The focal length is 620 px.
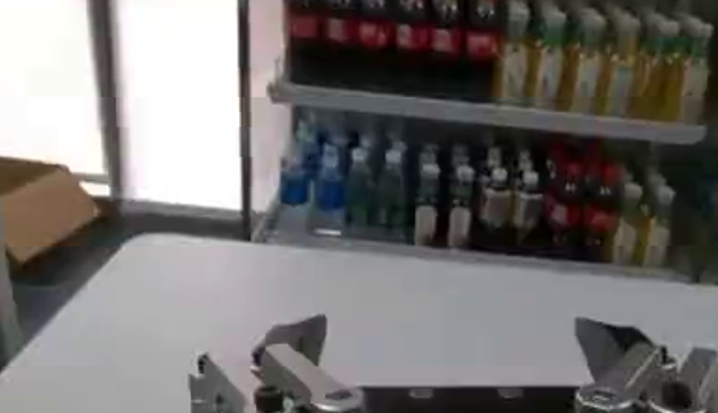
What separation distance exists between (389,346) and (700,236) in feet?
3.44

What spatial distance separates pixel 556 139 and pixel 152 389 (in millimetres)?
1211

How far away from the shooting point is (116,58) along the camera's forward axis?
198.1cm

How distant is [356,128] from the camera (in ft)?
4.83

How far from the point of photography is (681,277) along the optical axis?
1260 millimetres

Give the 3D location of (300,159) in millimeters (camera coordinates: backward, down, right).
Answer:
(-1350, -102, -124)

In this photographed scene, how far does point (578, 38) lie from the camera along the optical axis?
46.37 inches

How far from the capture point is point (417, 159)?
4.456ft

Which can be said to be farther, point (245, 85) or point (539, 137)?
point (539, 137)

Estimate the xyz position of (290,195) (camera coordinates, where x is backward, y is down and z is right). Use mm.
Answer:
(-1355, -26, -143)

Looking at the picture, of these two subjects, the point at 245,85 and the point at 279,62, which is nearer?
the point at 245,85

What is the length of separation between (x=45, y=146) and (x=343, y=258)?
6.431 ft

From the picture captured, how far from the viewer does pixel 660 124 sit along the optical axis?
3.870 feet

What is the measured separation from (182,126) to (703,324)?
1.84 m

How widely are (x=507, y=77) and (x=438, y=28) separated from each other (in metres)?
0.17

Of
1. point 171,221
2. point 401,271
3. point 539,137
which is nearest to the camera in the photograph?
point 401,271

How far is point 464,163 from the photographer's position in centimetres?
133.3

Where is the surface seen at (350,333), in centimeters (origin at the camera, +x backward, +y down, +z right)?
(-42.5, 8.6, -0.5)

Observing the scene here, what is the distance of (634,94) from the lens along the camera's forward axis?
119.4 centimetres

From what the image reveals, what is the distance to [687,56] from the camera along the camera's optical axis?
1.16 meters

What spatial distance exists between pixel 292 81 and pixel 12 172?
1306 mm

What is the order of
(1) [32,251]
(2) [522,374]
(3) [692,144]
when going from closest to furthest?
(2) [522,374]
(3) [692,144]
(1) [32,251]
